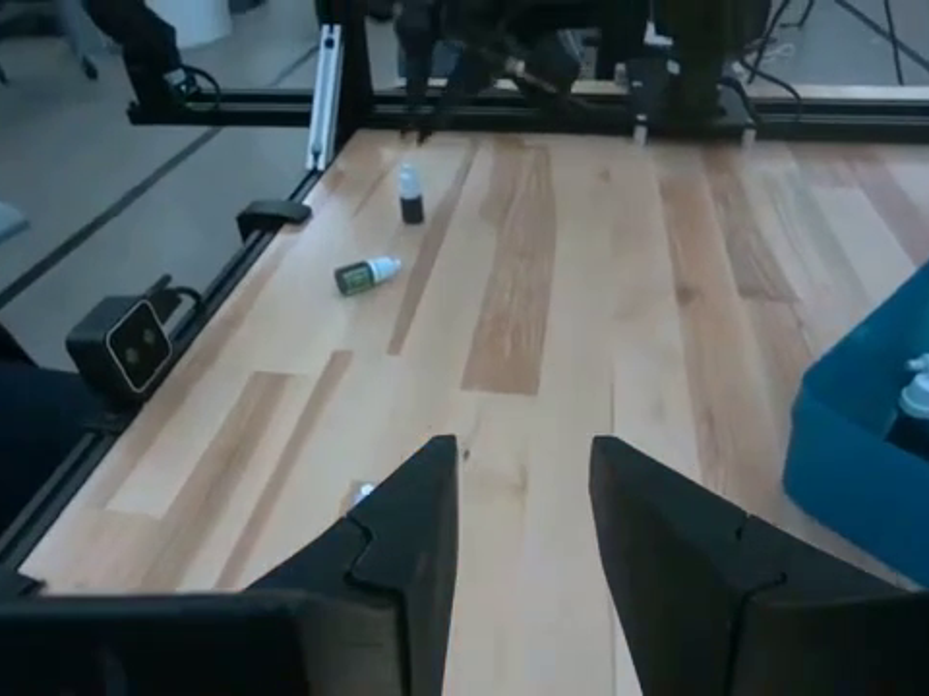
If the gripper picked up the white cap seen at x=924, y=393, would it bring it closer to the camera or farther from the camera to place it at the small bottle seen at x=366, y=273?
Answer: farther
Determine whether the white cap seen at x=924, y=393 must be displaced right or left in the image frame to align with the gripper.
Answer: left
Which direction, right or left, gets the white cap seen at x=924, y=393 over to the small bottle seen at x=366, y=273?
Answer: left
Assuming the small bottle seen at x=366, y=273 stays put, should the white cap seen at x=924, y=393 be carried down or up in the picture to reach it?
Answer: up
